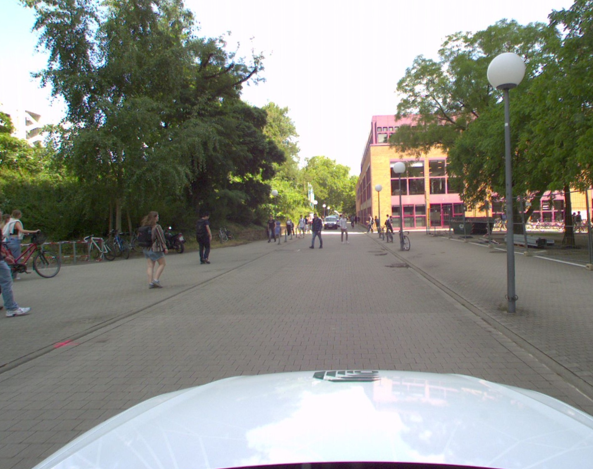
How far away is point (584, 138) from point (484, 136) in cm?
824

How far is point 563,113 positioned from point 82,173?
16074mm

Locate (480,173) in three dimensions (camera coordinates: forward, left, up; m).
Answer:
(18.72, -9.14, 2.97)

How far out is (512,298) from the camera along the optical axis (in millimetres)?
6678

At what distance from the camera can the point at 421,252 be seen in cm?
1594

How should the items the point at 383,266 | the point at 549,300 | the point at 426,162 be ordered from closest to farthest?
1. the point at 549,300
2. the point at 383,266
3. the point at 426,162

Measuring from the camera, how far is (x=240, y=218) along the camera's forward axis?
98.5ft

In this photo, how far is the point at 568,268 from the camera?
30.7 feet

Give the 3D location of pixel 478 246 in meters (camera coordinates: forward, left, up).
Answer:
(16.74, -8.00, -0.51)

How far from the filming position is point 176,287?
950 cm

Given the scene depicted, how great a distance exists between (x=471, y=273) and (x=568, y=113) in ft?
19.1

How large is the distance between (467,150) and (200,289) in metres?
15.1

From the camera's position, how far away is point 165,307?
7400 millimetres

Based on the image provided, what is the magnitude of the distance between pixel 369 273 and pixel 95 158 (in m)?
10.6

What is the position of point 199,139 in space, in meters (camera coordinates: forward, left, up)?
(18.13, 4.16, 4.16)

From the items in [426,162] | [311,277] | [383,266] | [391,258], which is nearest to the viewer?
[311,277]

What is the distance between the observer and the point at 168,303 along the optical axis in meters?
7.88

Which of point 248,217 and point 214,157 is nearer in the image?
point 214,157

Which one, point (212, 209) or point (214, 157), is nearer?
point (214, 157)

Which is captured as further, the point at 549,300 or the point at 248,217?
the point at 248,217

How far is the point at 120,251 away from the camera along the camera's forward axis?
675 inches

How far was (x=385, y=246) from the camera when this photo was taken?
812 inches

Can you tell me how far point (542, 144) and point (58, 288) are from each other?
42.9ft
